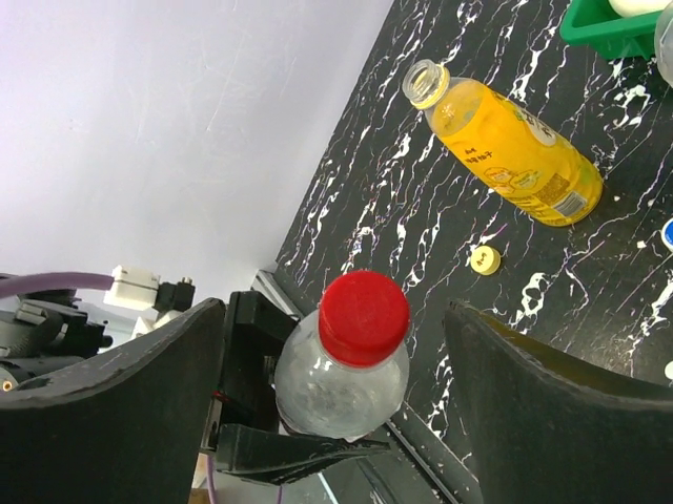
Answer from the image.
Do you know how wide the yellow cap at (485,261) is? The physical width of the yellow cap at (485,261) comes out to 3.1 cm.
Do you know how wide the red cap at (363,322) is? The physical width of the red cap at (363,322) comes out to 3.1 cm.
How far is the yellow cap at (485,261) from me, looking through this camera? The z-distance from the camera to the yellow cap at (485,261) is 43.7 cm.
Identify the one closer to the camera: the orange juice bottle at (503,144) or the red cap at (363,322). The nearer to the camera, of the orange juice bottle at (503,144) and the red cap at (363,322), is the red cap.
